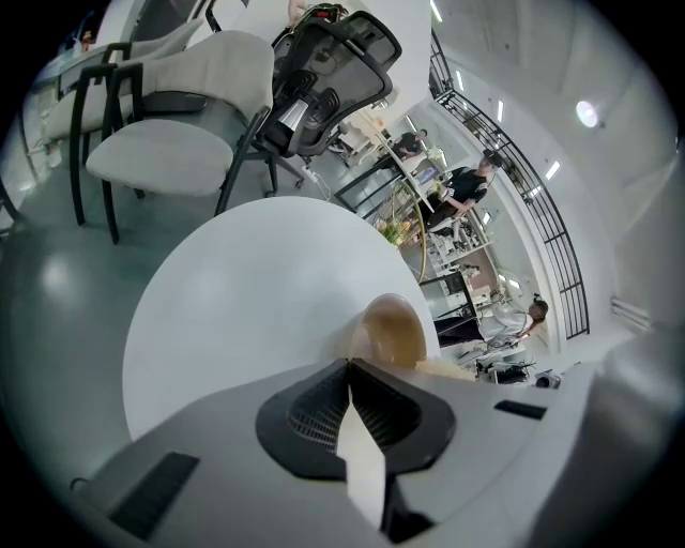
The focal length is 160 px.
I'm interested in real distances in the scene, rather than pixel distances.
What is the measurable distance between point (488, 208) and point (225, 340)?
5.37 m

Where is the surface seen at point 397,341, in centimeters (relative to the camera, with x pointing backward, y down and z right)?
(-17.7, 7.5, 6.2)

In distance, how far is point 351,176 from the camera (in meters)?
2.31

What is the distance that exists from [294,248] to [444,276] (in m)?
1.97

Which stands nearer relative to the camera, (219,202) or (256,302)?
(256,302)

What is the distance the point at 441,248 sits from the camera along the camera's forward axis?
3.71 metres

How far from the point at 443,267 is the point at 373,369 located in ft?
14.78

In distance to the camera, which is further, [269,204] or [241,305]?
[269,204]

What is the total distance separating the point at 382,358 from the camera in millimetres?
171

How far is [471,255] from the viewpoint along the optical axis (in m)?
3.65

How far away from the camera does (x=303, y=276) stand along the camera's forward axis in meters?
0.16

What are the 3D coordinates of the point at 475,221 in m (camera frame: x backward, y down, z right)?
(-3.335, -1.451, 3.336)

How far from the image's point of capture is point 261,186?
98.7cm

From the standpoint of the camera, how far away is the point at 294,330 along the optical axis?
0.14 metres

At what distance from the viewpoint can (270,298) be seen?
0.13m

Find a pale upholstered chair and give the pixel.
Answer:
(172,151)

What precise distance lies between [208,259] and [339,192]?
1730 millimetres
